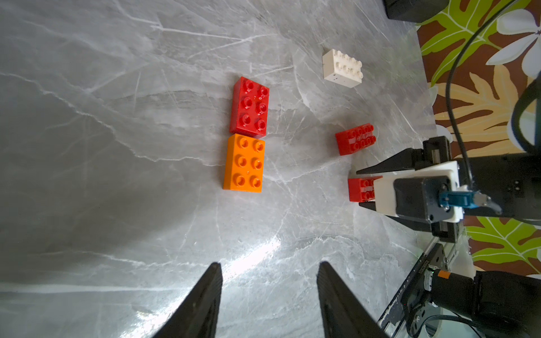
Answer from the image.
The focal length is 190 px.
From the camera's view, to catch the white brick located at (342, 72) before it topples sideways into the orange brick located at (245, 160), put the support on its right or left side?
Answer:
left
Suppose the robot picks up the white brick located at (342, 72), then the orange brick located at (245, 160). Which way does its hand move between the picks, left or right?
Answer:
left
